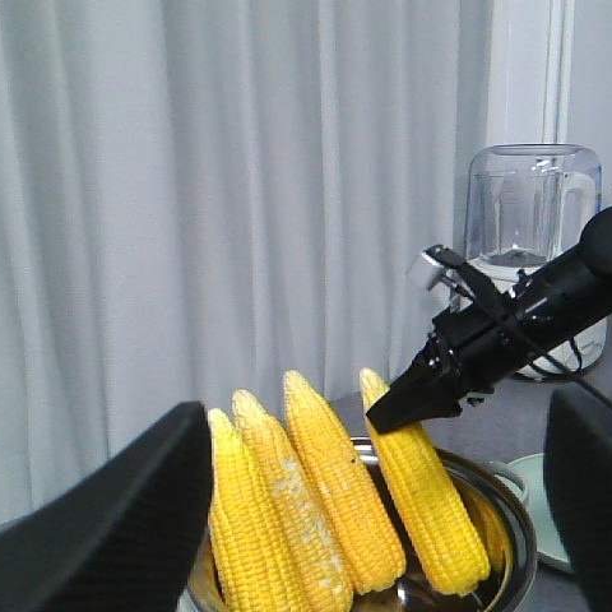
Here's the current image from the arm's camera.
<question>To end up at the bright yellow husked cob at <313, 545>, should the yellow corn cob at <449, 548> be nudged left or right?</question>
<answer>Left</answer>
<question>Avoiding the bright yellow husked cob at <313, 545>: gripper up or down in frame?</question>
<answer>Up</answer>
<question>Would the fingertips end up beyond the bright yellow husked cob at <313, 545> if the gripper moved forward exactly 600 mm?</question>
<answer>Yes</answer>
